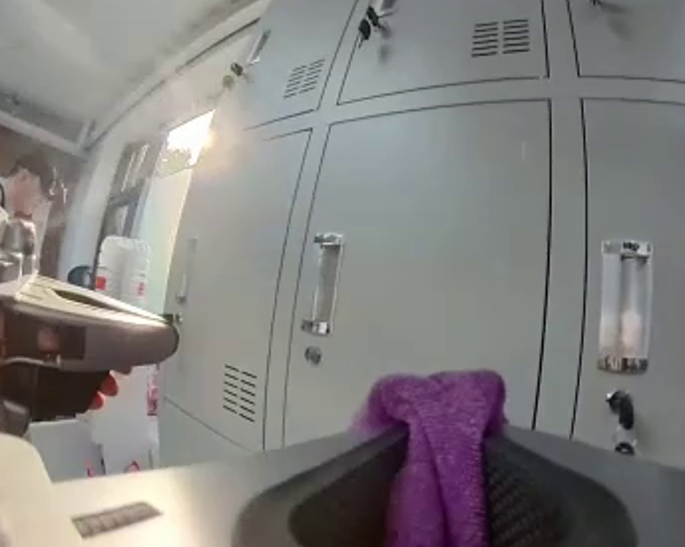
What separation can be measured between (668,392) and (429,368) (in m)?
0.20

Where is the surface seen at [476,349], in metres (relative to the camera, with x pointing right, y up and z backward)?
(0.107, -0.064, -0.226)

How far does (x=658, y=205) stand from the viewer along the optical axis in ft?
0.49

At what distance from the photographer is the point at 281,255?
37.4 centimetres

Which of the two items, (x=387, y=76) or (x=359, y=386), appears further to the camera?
(x=387, y=76)

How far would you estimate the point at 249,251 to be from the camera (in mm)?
410

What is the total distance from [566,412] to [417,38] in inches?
17.58

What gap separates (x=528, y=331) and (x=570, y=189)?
127 millimetres

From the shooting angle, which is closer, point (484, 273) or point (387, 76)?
point (484, 273)

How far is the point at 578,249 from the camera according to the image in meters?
0.19

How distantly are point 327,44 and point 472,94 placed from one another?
0.28 m

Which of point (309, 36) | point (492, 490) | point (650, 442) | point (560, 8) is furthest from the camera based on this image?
point (309, 36)

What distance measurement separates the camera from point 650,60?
15.3 centimetres

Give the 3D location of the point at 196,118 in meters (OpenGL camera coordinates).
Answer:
(-1.275, 1.240, -2.390)

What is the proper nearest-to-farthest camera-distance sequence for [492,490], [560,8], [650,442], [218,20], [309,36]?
[492,490] → [650,442] → [560,8] → [309,36] → [218,20]

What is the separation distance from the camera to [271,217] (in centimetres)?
39.6

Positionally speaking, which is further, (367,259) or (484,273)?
(367,259)

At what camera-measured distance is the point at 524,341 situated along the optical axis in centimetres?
20.4

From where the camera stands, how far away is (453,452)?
0.08 meters

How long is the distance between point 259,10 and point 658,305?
83.66 inches

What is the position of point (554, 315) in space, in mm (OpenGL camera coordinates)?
(161, -35, -193)

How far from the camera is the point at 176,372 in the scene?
0.49 m

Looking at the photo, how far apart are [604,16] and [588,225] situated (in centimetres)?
26.5
